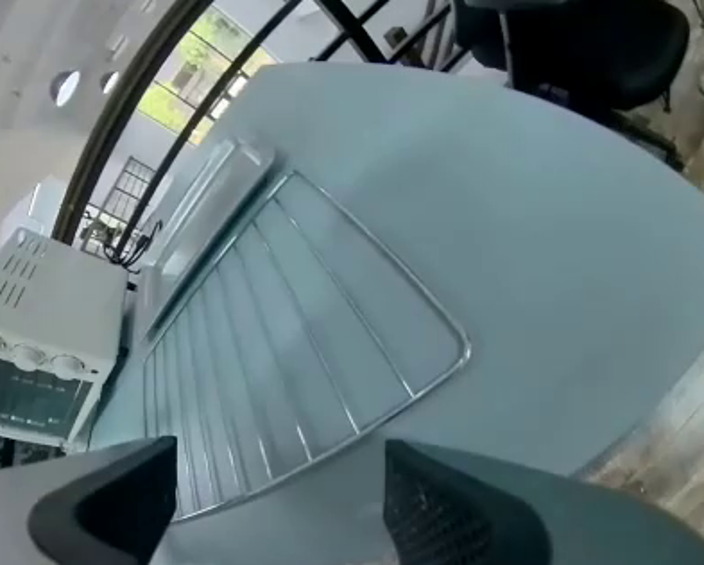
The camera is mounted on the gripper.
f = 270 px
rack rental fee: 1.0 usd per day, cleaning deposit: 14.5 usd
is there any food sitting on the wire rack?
no, it's empty
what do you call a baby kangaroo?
a joey
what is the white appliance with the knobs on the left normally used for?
baking or toasting food
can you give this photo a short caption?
wire rack on a pale table in front of a gripper
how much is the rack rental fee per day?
the rack rental fee is 1.0 usd per day.
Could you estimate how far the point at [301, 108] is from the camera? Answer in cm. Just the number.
28.7
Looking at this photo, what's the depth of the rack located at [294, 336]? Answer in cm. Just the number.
16.4
